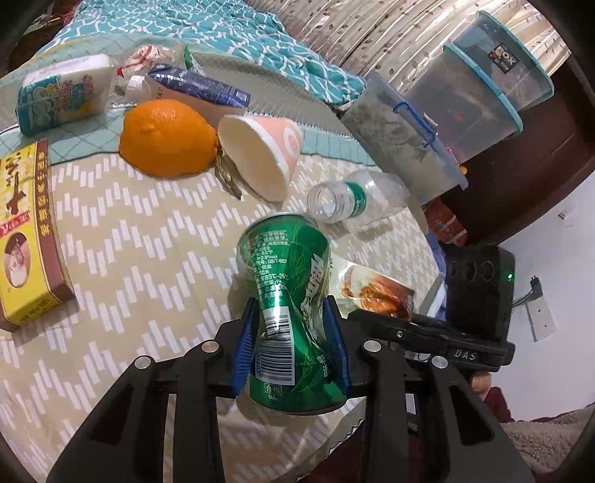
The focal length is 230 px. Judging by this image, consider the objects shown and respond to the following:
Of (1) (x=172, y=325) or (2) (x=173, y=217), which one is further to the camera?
(2) (x=173, y=217)

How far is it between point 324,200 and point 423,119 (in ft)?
1.850

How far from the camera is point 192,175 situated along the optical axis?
0.172 m

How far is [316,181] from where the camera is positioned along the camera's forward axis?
0.923ft

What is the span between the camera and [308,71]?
2.379ft

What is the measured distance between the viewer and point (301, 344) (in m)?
0.092

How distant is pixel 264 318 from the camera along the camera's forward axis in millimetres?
98

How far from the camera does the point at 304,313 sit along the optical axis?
102mm

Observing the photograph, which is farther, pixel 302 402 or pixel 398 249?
pixel 398 249

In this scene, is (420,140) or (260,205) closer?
(260,205)

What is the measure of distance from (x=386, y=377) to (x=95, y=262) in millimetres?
156

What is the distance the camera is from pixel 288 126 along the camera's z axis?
0.209 metres

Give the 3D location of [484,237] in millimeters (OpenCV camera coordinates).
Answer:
(1166, -79, 1015)

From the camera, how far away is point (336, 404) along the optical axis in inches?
3.34

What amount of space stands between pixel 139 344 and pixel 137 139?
13.9 cm

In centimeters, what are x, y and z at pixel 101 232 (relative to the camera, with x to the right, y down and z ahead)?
(-12.1, -1.1, 10.7)

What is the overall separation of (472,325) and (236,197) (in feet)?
0.788
